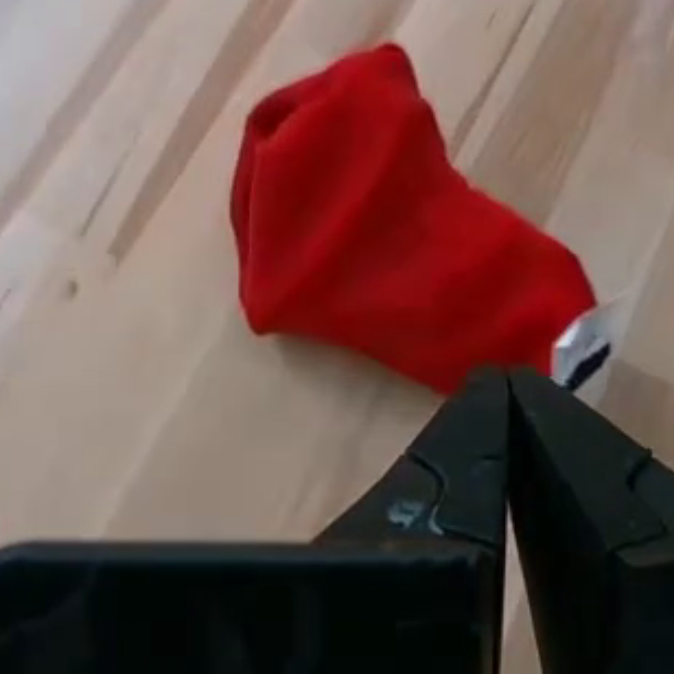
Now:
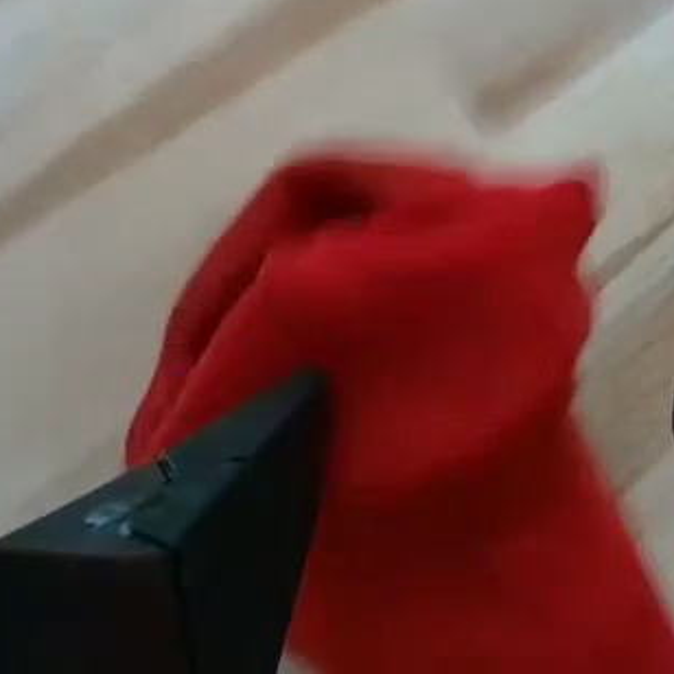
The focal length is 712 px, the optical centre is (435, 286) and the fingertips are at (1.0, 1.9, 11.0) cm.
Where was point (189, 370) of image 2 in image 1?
[247, 234]
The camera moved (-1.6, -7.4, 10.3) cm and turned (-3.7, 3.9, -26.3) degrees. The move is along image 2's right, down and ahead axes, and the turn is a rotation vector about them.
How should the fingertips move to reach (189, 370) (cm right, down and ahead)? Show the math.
Same point in image 1: (247, 234)
Lens distortion: small
Corrected for the turn = (247, 234) rotated by (3.7, -3.9, 26.3) degrees = (248, 96)
Parallax in y = 96 - 370 = -274 px
Pixels from centre = 96 - 286 = -190 px
Depth = (focal length * move down - pixels from centre * move ahead) / parallax = (712 * (-7.4) - (-190) * 10.3) / (-274) = (-5268.8 - (-1957)) / (-274) = -3311.8 / (-274) = 12.1 cm
Right of the camera = (x - centre x) * depth / focal length = (189 - 435) * 12.1 / 712 = -4.2 cm
Down from the camera = (y - centre y) * depth / focal length = (370 - 286) * 12.1 / 712 = 1.4 cm
Offset = (right, down, depth) - fingertips = (-4.2, 1.4, 12.1) - (1.0, 1.9, 11.0) = (-5.2, -0.5, 1.1) cm
Would closing now pinch that exact spot? no
